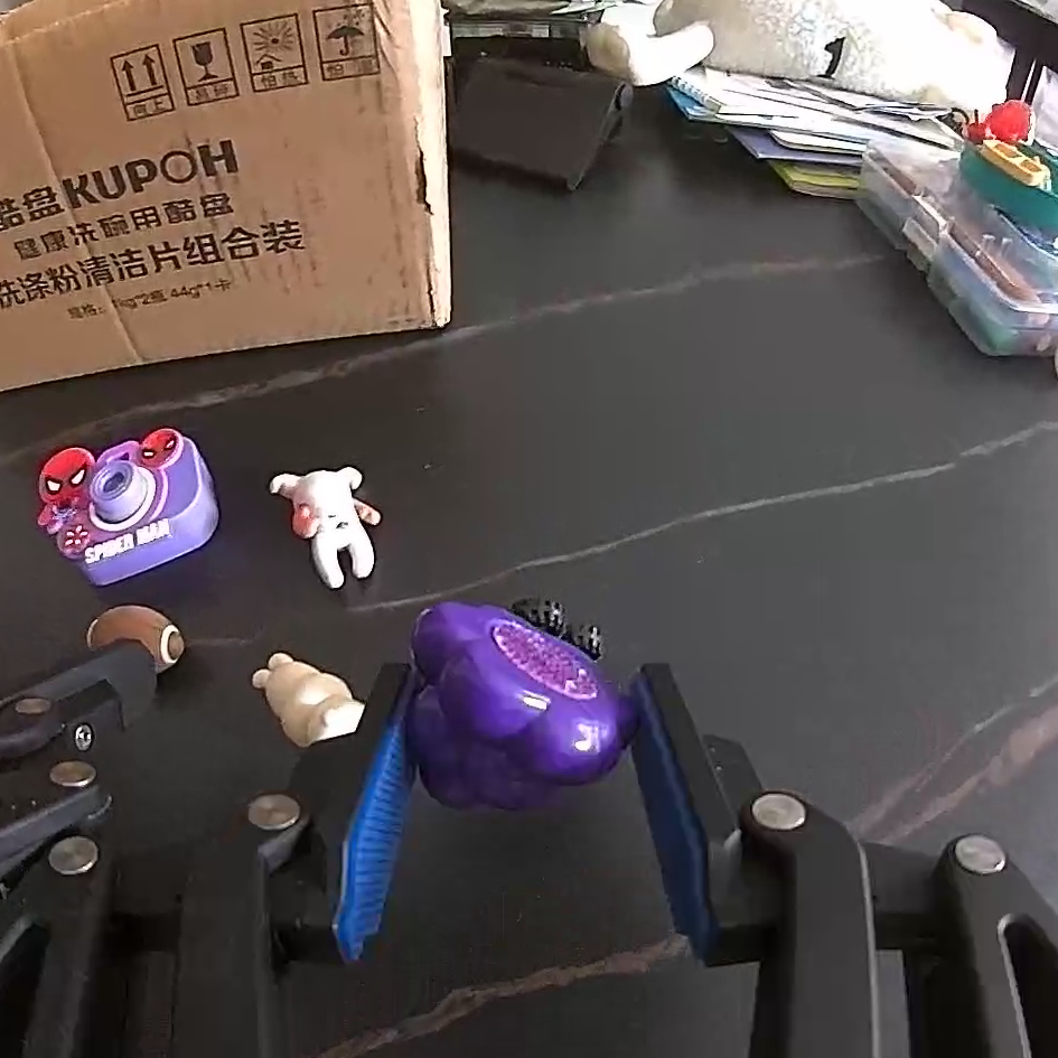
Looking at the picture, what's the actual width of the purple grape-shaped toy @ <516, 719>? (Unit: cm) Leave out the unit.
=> 3
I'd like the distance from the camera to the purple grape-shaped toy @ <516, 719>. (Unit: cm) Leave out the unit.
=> 9
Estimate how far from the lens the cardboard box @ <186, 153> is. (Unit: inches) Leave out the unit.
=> 7
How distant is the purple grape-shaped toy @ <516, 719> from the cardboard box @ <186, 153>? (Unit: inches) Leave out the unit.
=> 8
